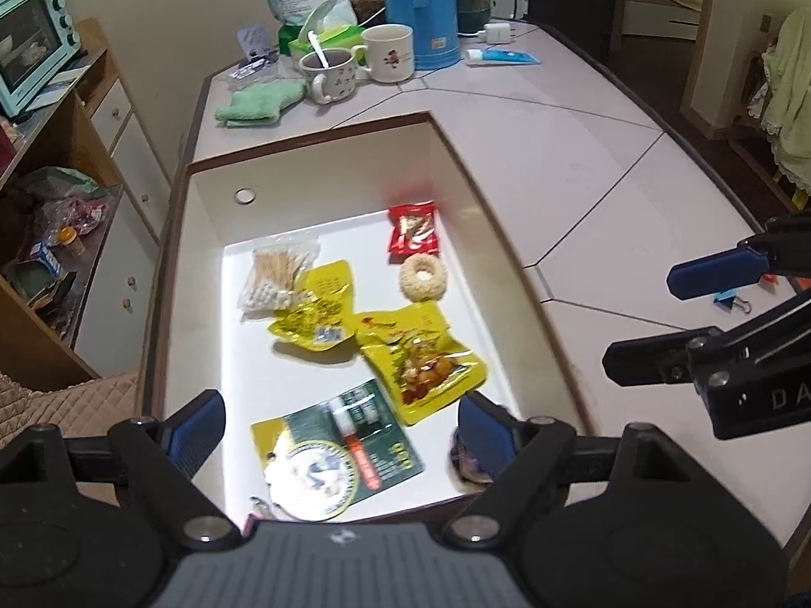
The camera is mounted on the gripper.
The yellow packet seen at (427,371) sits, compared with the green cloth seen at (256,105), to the right in the photo.
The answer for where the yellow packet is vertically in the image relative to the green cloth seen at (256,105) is down.
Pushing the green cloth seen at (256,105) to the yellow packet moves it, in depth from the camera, closer
